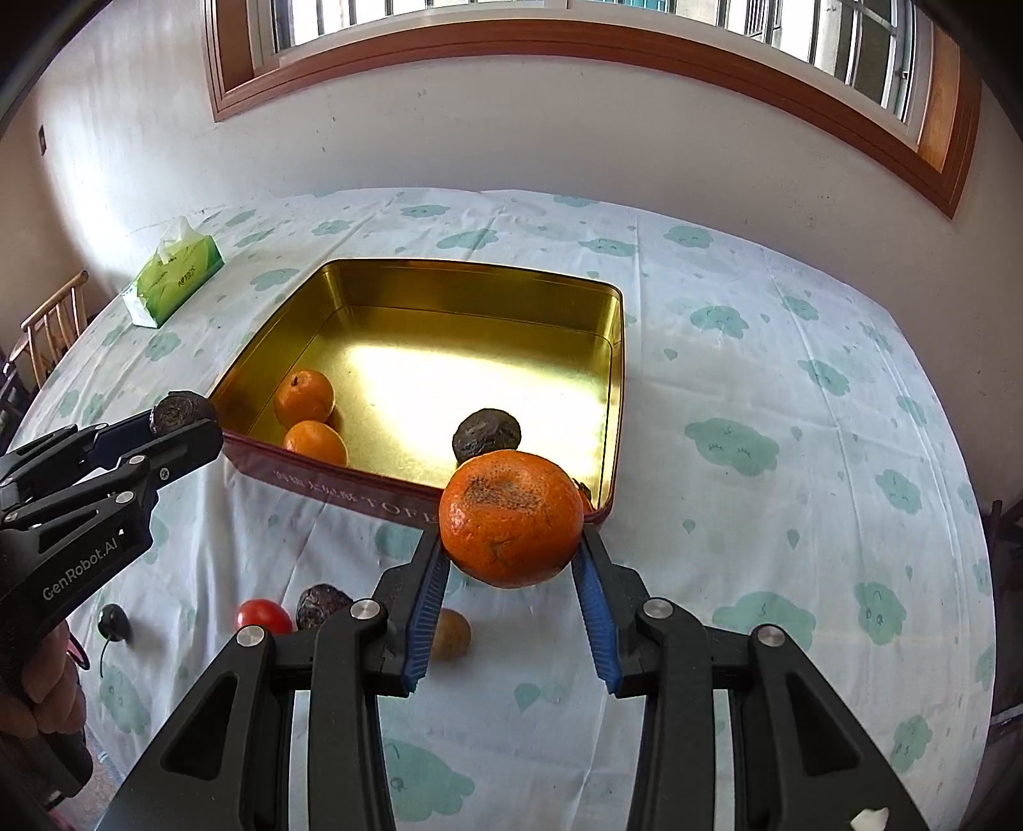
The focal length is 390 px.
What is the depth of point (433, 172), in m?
0.59
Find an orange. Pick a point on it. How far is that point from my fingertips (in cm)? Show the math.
Where the fingertips would meet: at (512, 542), depth ~ 12.9 cm
Orange: at (512, 516), depth ~ 9.8 cm
Ahead = object depth - fingertip depth = 9.8 - 12.9 = -3.1 cm
Right of the fingertips ~ 0.0 cm
Down from the fingertips ~ -1.6 cm
Distance = sqrt(ahead**2 + right**2 + down**2) = sqrt((-3.1)**2 + 0.0**2 + (-1.6)**2) = 3.5 cm
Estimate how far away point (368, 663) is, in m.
0.06
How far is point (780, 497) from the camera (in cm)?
20.9
